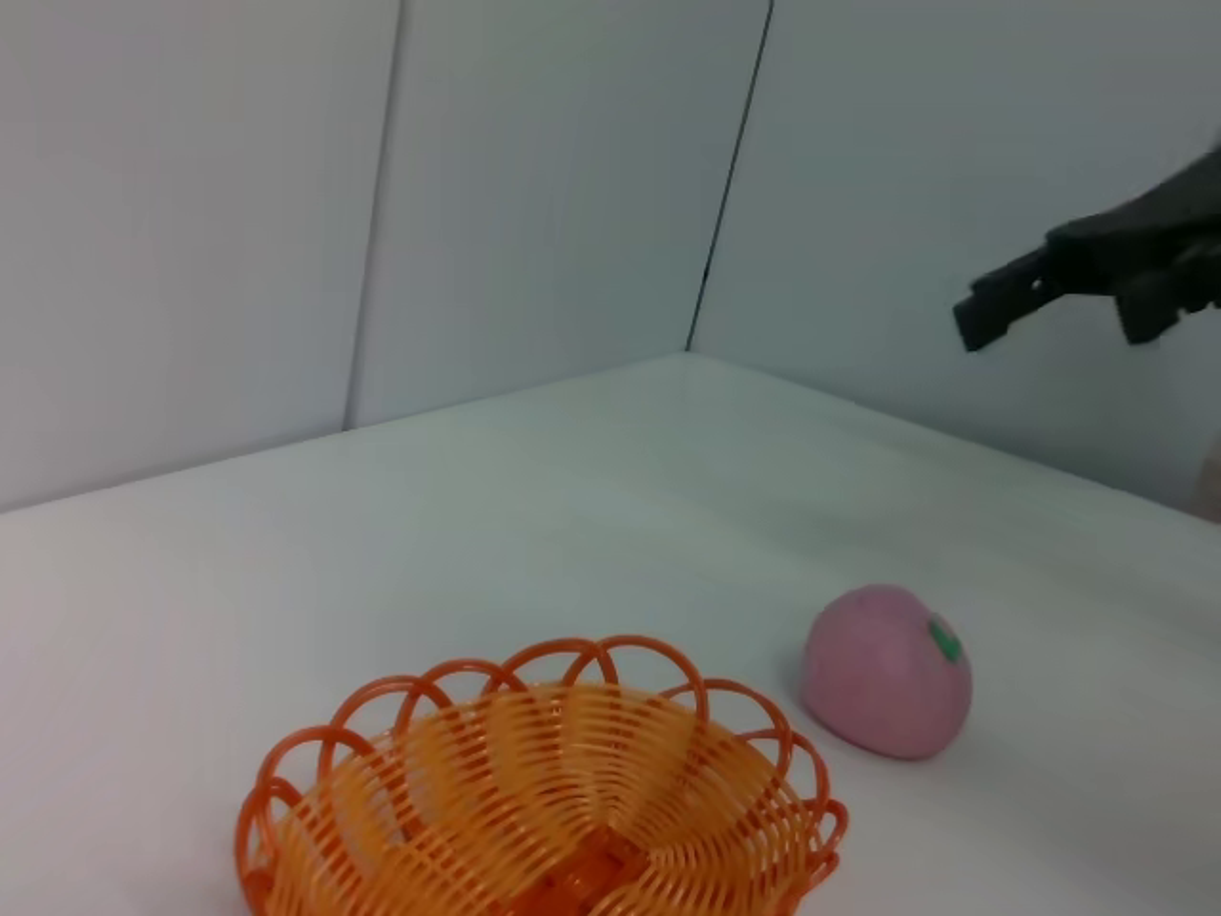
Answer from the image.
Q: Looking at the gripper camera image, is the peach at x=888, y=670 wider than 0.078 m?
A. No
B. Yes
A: A. No
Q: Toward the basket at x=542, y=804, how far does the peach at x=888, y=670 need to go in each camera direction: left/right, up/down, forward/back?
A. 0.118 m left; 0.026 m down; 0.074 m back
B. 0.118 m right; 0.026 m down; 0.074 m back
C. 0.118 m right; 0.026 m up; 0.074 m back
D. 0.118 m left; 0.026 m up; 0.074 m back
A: A. 0.118 m left; 0.026 m down; 0.074 m back
